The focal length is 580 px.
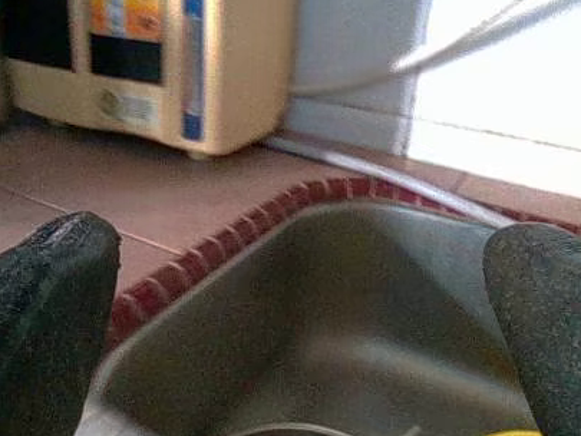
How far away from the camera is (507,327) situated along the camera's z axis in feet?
0.32

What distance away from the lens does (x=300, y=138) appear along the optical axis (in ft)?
1.72

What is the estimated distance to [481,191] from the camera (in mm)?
464

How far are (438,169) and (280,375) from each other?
218 mm

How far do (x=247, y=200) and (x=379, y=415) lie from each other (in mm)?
191

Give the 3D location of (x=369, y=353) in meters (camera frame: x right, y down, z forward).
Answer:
(0.063, 0.110, 0.474)

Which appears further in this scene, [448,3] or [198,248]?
[448,3]

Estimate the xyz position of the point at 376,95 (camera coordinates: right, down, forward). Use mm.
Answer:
(76, -110, 516)

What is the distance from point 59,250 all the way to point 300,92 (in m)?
0.48

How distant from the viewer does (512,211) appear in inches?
17.11

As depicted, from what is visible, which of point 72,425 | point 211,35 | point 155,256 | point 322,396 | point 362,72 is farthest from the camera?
point 362,72

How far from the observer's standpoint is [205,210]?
379 mm

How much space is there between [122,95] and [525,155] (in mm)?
327

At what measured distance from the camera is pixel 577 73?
44.5 cm

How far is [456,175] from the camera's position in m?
0.49

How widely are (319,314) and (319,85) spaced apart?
0.21 metres

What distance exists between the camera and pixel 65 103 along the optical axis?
1.468 feet

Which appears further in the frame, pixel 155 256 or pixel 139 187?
pixel 139 187

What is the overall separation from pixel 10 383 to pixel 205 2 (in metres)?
0.35

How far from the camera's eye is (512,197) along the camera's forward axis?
0.46 metres

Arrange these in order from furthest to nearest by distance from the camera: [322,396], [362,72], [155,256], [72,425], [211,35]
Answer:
[362,72] → [322,396] → [211,35] → [155,256] → [72,425]

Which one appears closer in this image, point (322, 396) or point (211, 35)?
point (211, 35)

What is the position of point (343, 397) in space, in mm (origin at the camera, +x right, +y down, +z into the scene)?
(40, 138, 447)
